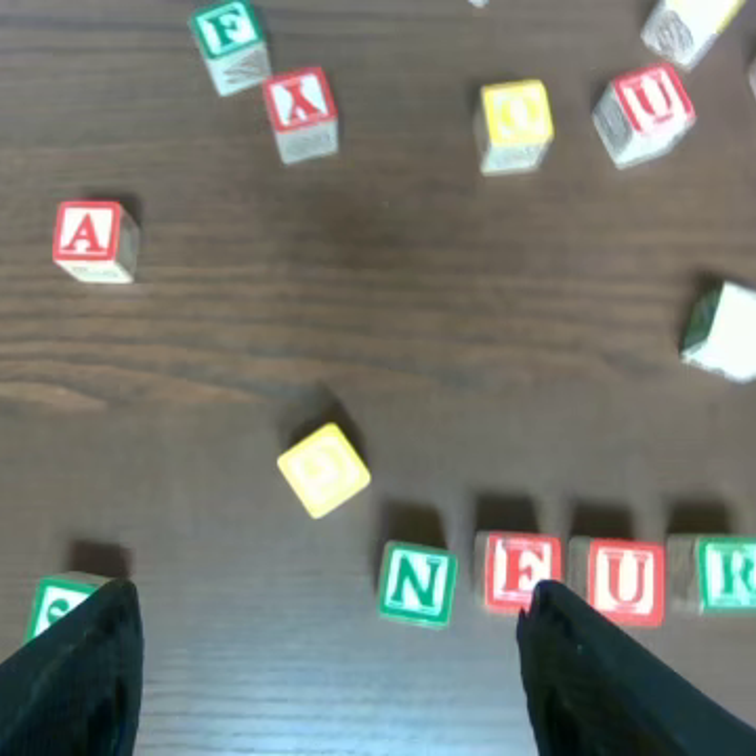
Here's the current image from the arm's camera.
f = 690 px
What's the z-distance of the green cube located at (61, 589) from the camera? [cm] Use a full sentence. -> The z-distance from the camera to the green cube located at (61, 589) is 28.6 cm.
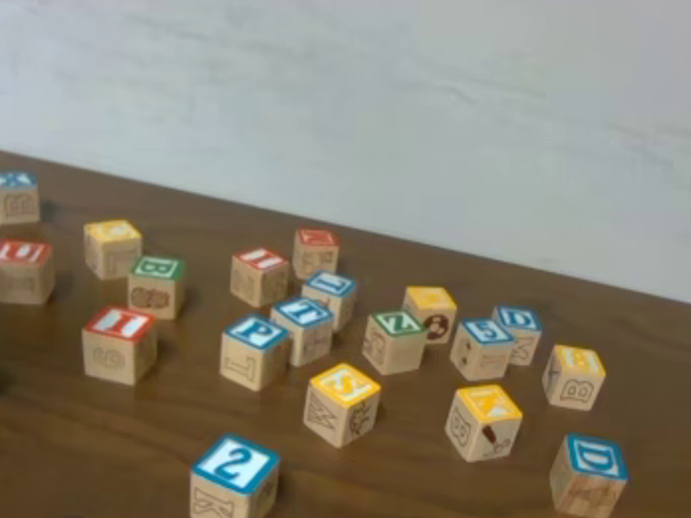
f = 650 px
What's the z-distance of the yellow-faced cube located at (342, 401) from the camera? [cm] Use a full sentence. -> The z-distance from the camera to the yellow-faced cube located at (342, 401) is 34.3 cm.
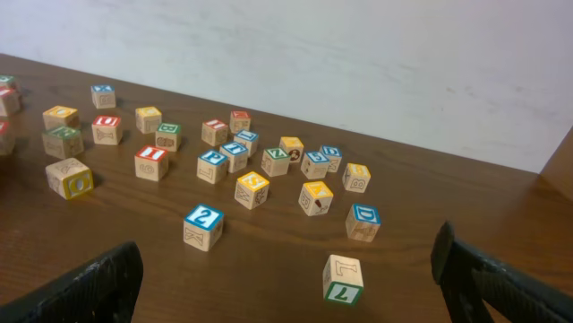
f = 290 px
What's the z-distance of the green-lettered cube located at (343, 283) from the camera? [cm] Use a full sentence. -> The z-distance from the camera to the green-lettered cube located at (343, 283) is 26.1 cm.
